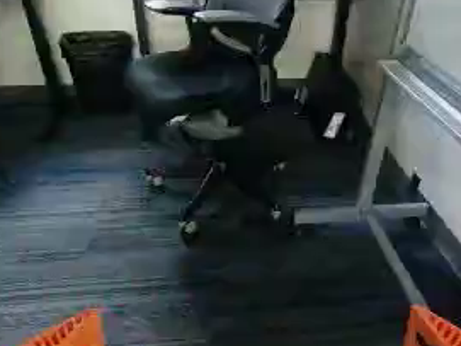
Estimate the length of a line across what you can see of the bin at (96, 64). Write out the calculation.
Real span ≈ 43.7 cm
Opposite edges: (96, 31), (96, 113)
Span in pixels = 113 - 31 = 82 px
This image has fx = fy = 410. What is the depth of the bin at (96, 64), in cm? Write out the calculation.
Distance = focal length · real span / span in pixels = 410 · 43.7 / 82 = 218.5 cm
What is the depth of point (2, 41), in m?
2.307
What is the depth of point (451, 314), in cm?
129.4
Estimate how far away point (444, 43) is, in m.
0.970
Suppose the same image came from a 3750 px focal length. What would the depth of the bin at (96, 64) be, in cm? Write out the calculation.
Distance = focal length · real span / span in pixels = 3750 · 43.7 / 82 = 1998.5 cm
